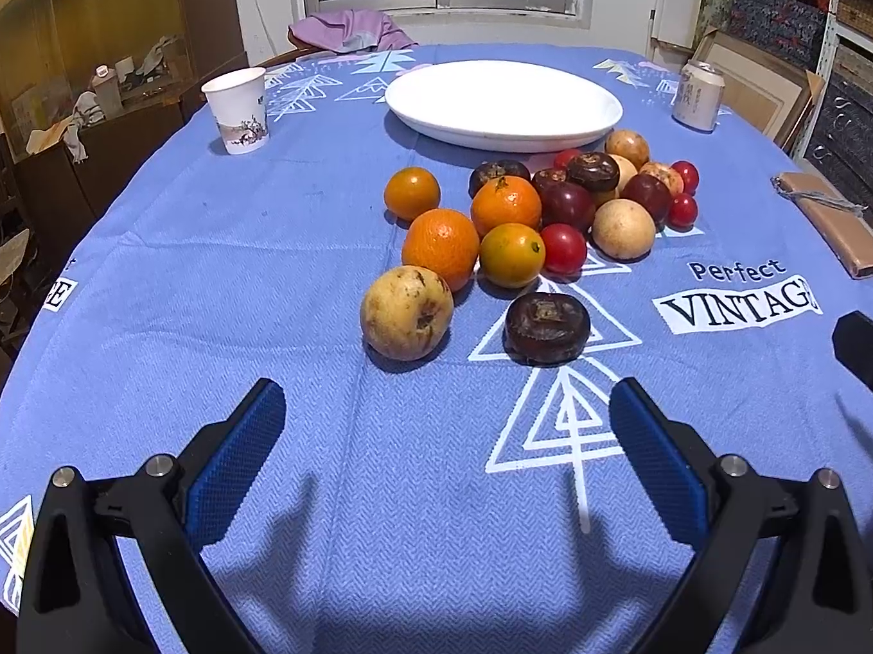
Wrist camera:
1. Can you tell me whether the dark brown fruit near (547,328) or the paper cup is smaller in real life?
the dark brown fruit
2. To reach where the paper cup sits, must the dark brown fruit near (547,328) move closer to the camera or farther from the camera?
farther
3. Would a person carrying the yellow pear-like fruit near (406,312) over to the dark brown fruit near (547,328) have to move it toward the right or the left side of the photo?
right
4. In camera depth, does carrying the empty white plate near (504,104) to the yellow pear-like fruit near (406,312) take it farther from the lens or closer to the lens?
closer
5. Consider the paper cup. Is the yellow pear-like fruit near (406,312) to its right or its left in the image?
right
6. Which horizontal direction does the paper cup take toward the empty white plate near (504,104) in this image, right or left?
right
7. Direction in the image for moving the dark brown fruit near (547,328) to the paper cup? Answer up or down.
up
